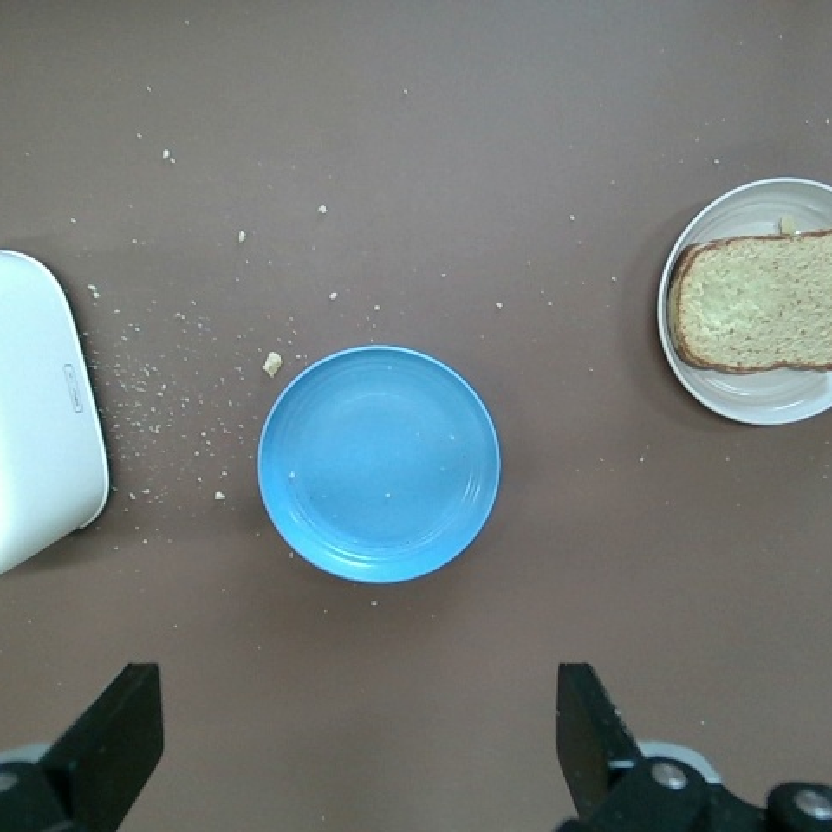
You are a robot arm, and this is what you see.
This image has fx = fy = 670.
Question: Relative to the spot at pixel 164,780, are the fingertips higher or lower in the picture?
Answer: higher

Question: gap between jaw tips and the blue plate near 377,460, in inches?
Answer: approx. 15.9 inches

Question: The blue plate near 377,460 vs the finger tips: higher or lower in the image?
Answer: higher

